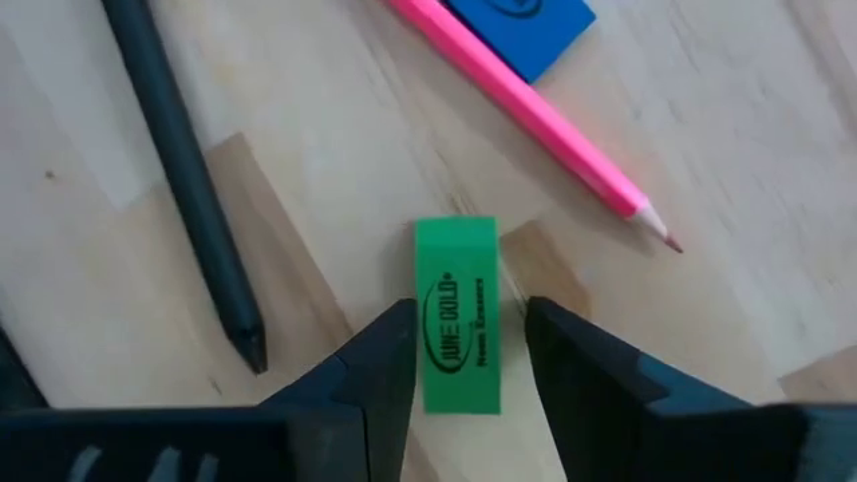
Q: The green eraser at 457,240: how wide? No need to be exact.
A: 17 millimeters.
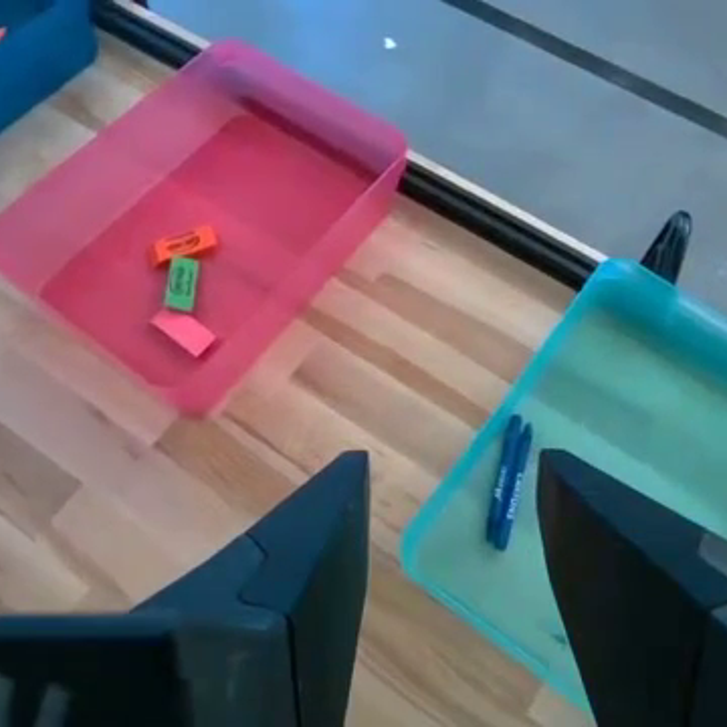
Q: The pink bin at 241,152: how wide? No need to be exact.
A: 258 millimeters.
